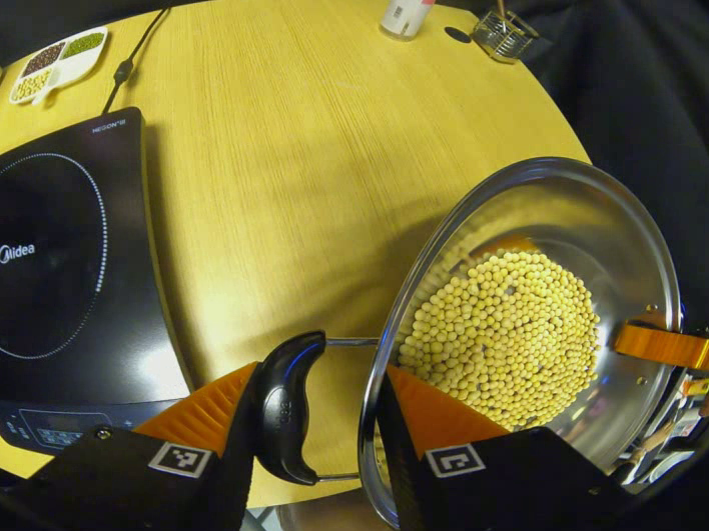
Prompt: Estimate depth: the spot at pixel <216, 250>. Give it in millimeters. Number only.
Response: 257

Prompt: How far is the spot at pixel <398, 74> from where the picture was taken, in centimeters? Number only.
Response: 36.0

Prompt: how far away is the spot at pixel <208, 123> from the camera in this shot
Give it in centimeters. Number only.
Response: 27.3

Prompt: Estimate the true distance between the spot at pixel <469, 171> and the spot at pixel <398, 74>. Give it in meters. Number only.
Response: 0.182

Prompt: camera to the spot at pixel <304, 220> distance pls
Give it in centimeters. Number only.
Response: 28.6

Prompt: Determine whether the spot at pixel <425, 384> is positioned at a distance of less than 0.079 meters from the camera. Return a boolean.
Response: false

